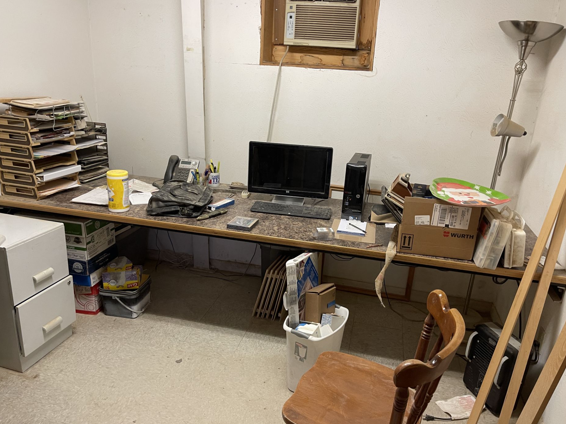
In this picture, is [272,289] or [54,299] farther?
[272,289]

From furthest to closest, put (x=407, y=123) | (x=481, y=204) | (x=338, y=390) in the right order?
(x=407, y=123)
(x=481, y=204)
(x=338, y=390)

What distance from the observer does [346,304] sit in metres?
2.91

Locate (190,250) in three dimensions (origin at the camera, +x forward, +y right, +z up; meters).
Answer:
(3.36, -0.75, -0.31)

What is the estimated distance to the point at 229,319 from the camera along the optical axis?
2654mm

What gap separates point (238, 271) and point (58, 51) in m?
1.98

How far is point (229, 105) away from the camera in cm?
290

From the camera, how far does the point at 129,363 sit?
222 centimetres

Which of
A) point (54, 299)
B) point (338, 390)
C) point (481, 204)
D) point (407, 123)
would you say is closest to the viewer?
point (338, 390)

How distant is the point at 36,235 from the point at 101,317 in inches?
30.4

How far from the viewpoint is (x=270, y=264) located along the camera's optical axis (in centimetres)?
284

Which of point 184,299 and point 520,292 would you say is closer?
point 520,292

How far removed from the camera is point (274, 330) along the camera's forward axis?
258cm

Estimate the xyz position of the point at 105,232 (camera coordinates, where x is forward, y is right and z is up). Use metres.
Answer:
(2.62, -1.12, -0.13)

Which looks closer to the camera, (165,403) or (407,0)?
(165,403)

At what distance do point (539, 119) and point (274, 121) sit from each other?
1.59m

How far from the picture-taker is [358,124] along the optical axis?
108 inches

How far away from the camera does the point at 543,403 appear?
140 centimetres

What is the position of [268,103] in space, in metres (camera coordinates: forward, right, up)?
(2.83, -0.10, 0.73)

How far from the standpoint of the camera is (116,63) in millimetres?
2999

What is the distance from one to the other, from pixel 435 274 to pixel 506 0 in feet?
5.63

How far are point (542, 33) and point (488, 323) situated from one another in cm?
149

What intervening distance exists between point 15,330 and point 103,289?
0.61m
